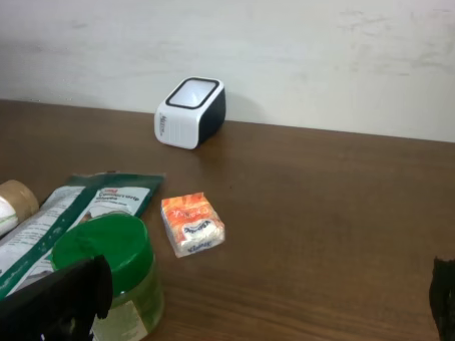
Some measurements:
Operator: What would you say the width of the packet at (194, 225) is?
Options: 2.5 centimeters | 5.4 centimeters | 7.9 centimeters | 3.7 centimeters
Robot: 5.4 centimeters
